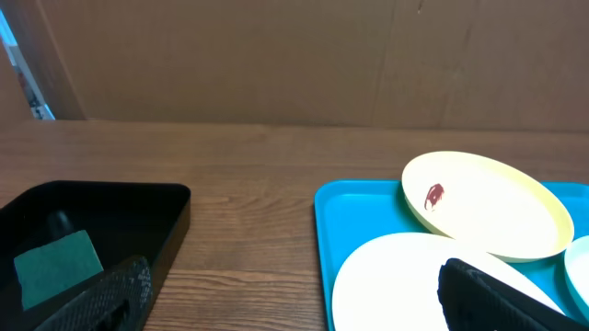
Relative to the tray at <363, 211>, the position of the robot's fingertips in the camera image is lower.
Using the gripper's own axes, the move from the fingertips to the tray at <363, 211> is 0.084 m to the right, 0.145 m down and 0.242 m forward.
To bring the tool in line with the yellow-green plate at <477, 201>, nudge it right.
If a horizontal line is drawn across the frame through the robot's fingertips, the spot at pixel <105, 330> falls below it.
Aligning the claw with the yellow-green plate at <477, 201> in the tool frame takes 0.236 m to the right and 0.139 m down.
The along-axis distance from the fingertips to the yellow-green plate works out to 0.257 m.
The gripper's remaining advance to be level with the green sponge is 0.123 m.
